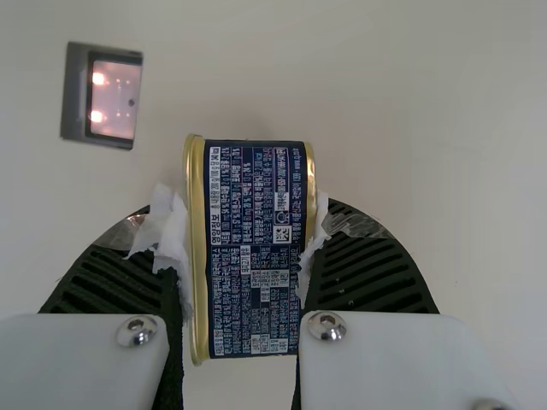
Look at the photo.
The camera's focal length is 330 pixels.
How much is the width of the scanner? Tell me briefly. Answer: Looks like 52 millimeters.
